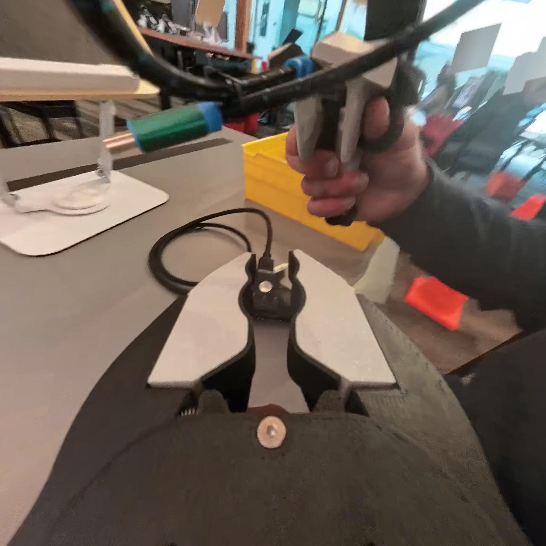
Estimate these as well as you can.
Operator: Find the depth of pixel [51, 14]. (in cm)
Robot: roughly 25.9 cm
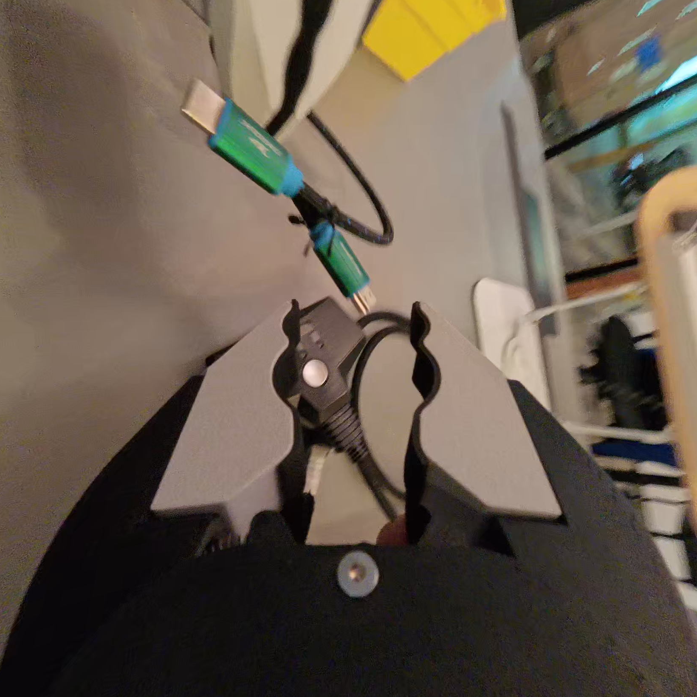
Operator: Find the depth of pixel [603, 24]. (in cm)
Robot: roughly 273.7 cm
